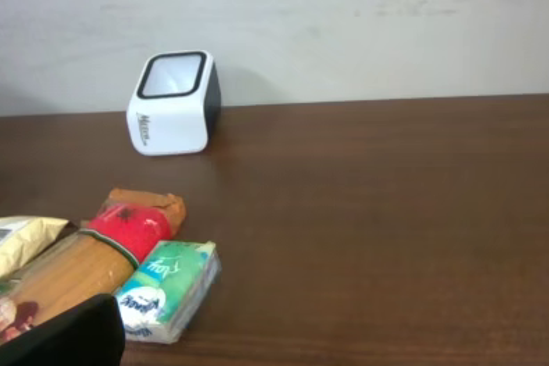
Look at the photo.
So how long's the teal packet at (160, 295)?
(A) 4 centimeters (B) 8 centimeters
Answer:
(B) 8 centimeters
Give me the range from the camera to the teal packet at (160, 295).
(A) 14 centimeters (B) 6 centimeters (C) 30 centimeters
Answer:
(C) 30 centimeters
